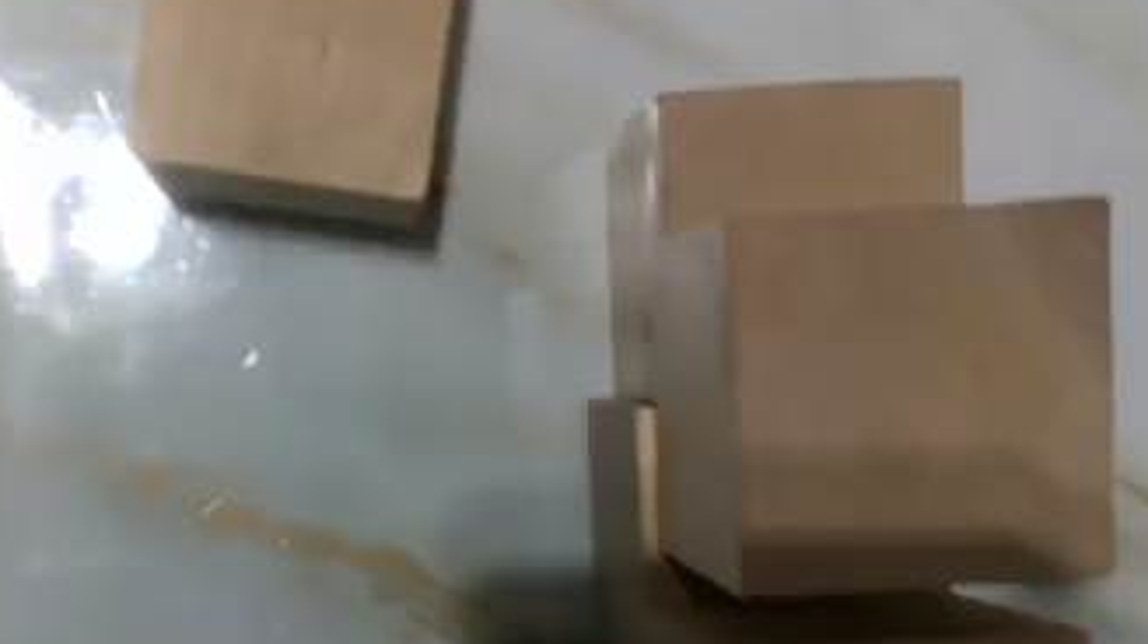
(1) Range to the shadowed block at <883, 341> in m?
Solution: 0.24
(2) Ignore everything else; how wide is the shadowed block at <883, 341> in m?
Solution: 0.07
